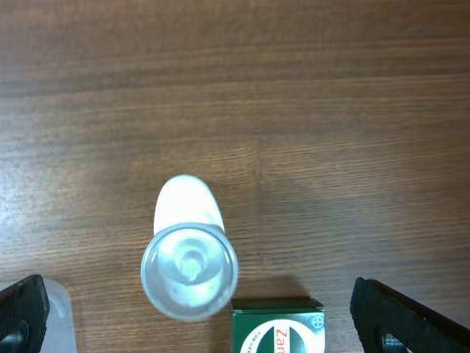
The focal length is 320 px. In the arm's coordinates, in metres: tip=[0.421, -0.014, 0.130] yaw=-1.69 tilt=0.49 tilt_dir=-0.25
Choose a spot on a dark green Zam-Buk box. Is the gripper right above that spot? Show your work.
Dark green Zam-Buk box: pixel (279, 325)
Where the gripper would land: (205, 287)
Error right in the image ≈ 0.055 m
Error up in the image ≈ -0.057 m
Image right, in the arm's axes = (cos(yaw), sin(yaw)) = (cos(-1.69), sin(-1.69)) = (-0.119, -0.993)
Image up, in the arm's axes = (-sin(yaw), cos(yaw)) = (0.993, -0.119)
Move = error right × image right + error up × image up = 0.055 × (-0.119, -0.993) + (-0.057) × (0.993, -0.119) = (-0.063, -0.048) m
Target = tip + move = (0.421, -0.014) + (-0.063, -0.048) = (0.358, -0.062) m
Length of the move = √((-0.063)² + (-0.048)²) = 0.079 m
Lined up (within 0.02 m)? 0.079 ≥ 0.02, so no
